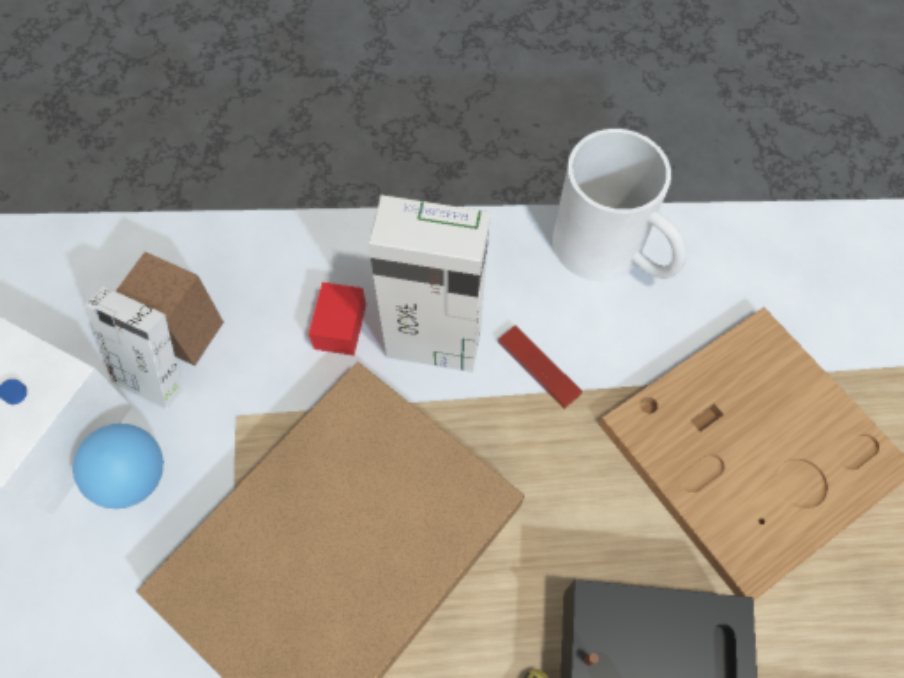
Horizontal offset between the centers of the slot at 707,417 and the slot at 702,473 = 0.041 meters
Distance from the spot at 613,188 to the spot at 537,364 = 0.156 meters
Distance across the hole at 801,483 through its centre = 0.035 meters
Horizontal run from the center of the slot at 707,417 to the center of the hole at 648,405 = 0.041 meters
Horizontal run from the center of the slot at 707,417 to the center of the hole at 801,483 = 0.075 meters
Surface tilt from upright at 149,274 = 90 degrees
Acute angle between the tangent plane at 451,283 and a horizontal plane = 90 degrees
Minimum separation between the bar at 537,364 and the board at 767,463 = 0.024 meters
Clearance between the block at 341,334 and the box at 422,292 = 0.024 meters
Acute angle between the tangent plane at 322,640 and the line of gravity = 90 degrees
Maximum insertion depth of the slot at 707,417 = 0.011 meters
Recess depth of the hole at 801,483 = 0.004 meters
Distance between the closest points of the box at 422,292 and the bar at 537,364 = 0.014 meters
